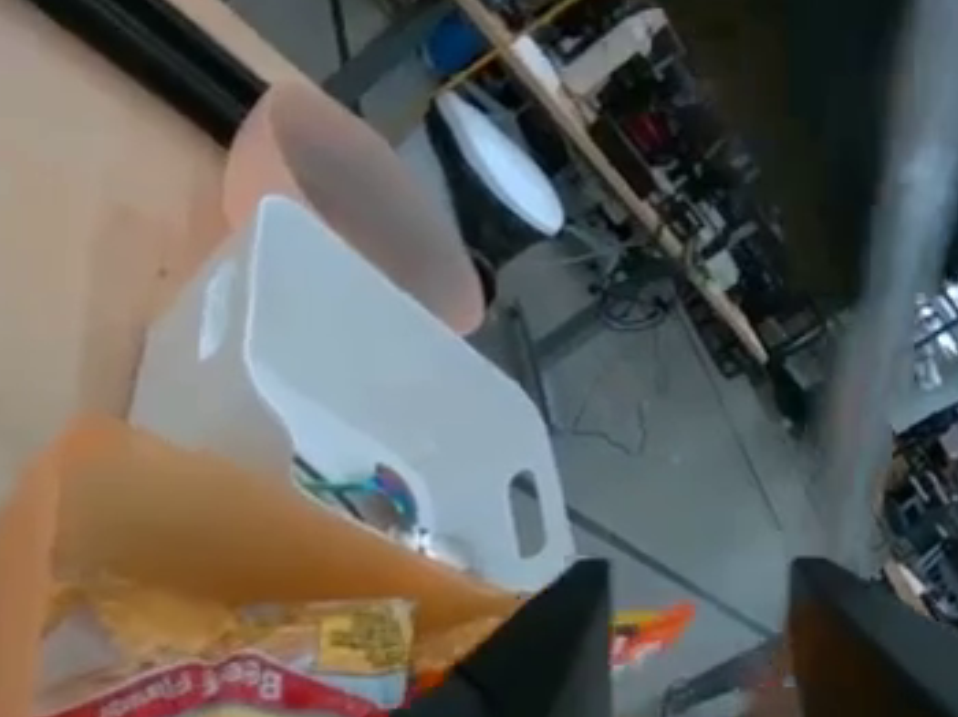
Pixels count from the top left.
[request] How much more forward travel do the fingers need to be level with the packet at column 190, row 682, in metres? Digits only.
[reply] 0.107
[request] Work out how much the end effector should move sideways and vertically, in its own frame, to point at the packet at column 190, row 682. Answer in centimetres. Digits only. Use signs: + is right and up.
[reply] -12.8, -9.3
